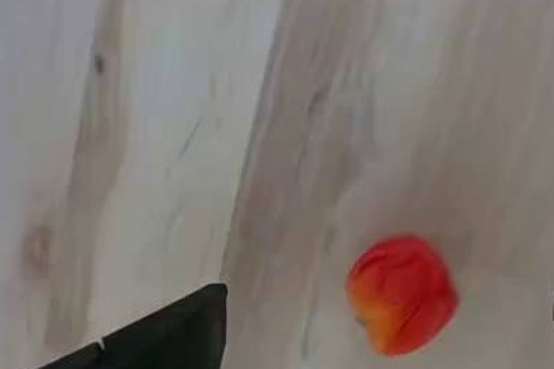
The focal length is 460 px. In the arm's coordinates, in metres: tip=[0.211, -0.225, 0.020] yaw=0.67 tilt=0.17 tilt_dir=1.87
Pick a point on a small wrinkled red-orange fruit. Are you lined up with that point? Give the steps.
Small wrinkled red-orange fruit: at (402, 291)
Where the gripper would land: (387, 294)
Error right in the picture ≈ 0.004 m
Error up in the picture ≈ 0.000 m
Picture right, in the arm's axes = (cos(yaw), sin(yaw)) = (cos(0.67), sin(0.67)) = (0.784, 0.621)
Picture up, in the arm's axes = (-sin(yaw), cos(yaw)) = (-0.621, 0.784)
Move = error right × picture right + error up × picture up = 0.004 × (0.784, 0.621) + 0.000 × (-0.621, 0.784) = (0.003, 0.002) m
Goal = tip + move = (0.211, -0.225) + (0.003, 0.002) = (0.214, -0.223) m
Length of the move = √(0.003² + 0.002²) = 0.004 m
Lined up (within 0.02 m)? 0.004 < 0.02, so yes
